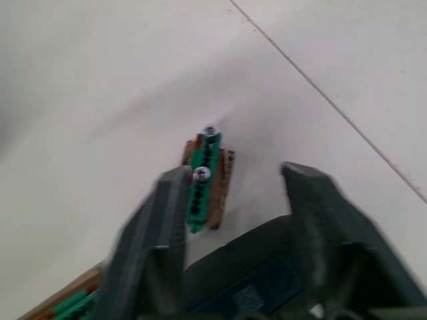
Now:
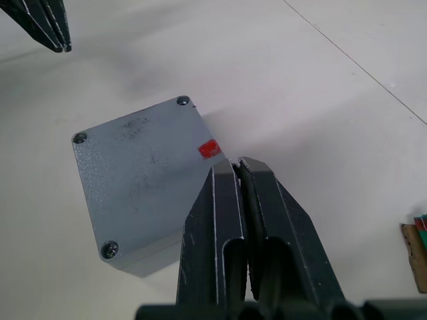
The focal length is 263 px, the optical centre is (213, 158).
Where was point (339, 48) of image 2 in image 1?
out of view
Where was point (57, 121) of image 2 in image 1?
out of view
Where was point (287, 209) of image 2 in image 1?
on the gripper
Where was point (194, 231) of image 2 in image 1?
on the gripper
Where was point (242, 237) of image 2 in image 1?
on the gripper
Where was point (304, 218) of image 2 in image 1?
on the gripper
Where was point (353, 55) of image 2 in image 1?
out of view
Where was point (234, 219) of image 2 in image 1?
on the gripper
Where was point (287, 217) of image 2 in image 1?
on the gripper
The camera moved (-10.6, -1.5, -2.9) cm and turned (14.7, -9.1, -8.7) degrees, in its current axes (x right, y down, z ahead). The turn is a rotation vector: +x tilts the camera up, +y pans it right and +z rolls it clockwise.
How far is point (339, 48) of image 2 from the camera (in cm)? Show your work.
In image 1: out of view, so can't triangulate
Depth: about 27.3 cm
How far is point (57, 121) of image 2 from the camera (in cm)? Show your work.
In image 1: out of view, so can't triangulate
Depth: about 22.6 cm
